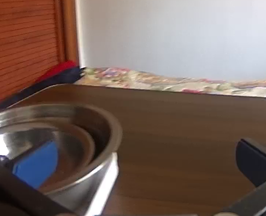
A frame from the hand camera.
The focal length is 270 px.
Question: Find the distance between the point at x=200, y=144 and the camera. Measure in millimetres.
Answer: Approx. 334mm.

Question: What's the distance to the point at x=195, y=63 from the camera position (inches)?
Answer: Approx. 83.3in.

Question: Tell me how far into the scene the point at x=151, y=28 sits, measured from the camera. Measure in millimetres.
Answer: Approx. 2145mm.

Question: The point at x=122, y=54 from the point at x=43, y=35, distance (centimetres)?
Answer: Approx. 114.2cm.

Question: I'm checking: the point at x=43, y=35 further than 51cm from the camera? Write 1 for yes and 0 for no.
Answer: 1

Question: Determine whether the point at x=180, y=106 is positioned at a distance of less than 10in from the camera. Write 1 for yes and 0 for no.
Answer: 0

